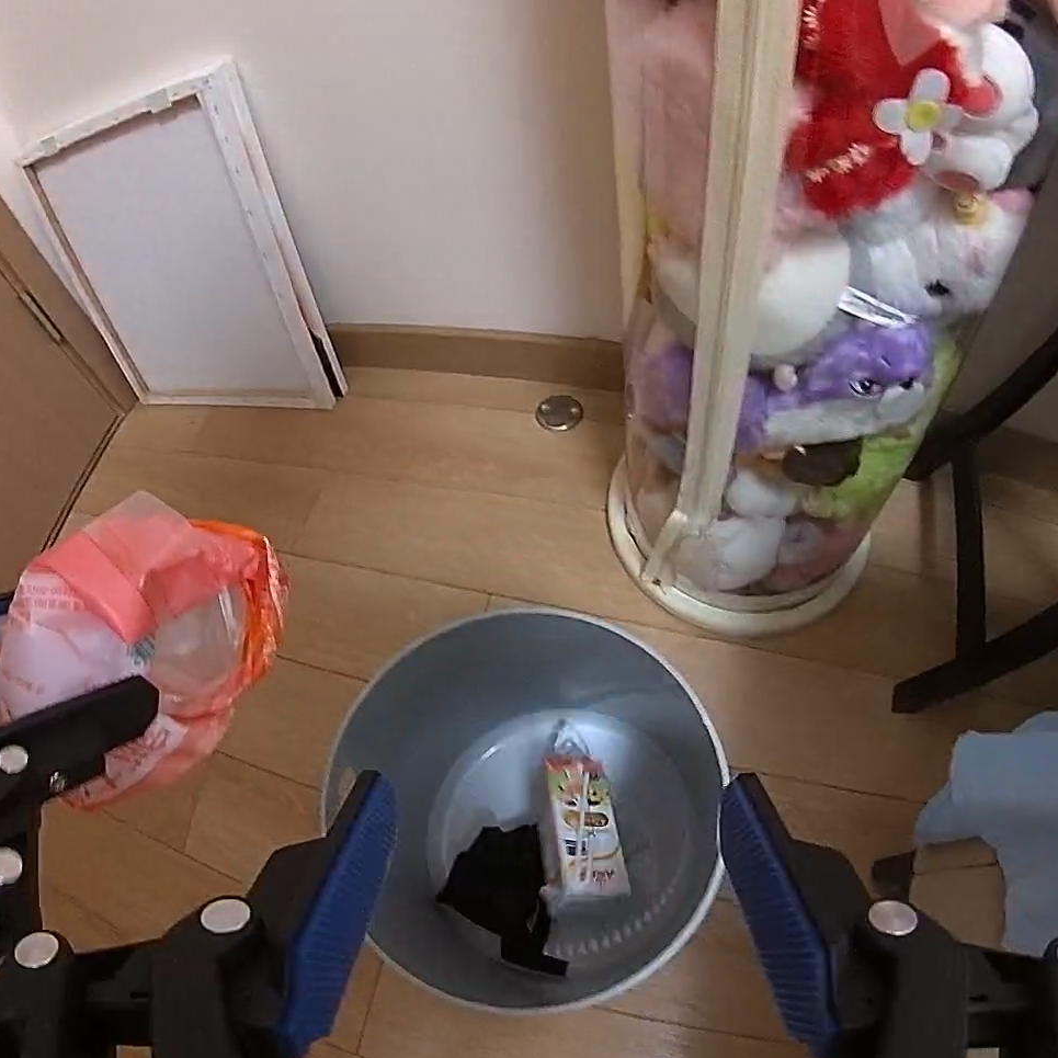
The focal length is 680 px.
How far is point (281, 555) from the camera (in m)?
0.767
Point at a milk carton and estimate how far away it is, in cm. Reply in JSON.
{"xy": [582, 827], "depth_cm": 53.1}
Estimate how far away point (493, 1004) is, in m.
0.303
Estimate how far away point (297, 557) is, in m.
0.763
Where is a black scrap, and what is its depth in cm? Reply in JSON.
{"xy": [499, 883], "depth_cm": 54.2}
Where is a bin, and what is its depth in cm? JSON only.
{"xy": [384, 702], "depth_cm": 39.9}
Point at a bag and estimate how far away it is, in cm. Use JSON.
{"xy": [140, 625], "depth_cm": 13.6}
